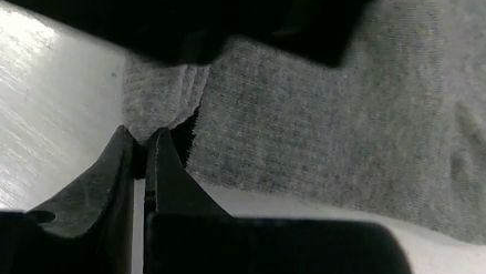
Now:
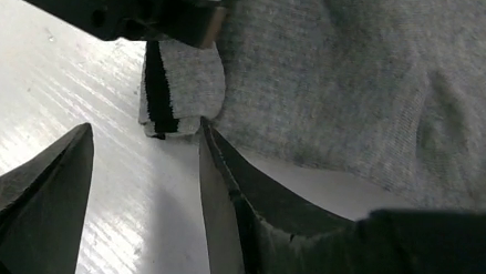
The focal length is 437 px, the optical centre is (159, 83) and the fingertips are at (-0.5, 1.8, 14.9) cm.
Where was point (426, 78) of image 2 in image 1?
[452, 111]
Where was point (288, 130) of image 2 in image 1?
[324, 167]
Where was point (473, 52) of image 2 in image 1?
[479, 77]
